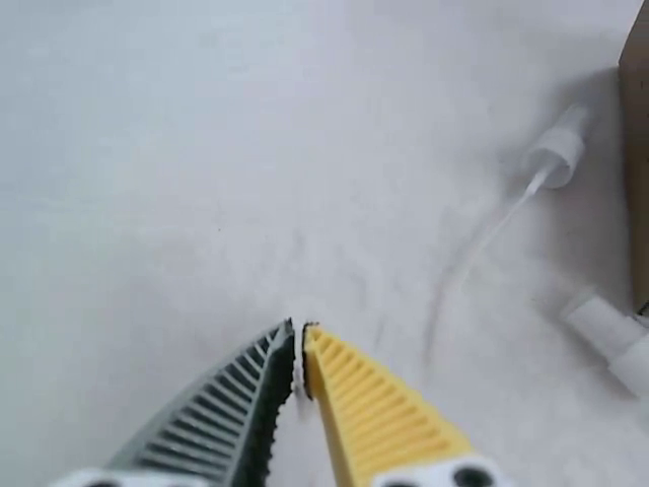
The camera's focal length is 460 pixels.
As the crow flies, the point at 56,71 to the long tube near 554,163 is 328 millimeters.
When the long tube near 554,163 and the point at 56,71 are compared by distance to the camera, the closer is the long tube near 554,163.
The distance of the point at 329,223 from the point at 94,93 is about 197 millimeters.
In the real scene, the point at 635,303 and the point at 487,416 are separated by 74 millimeters, point to point.
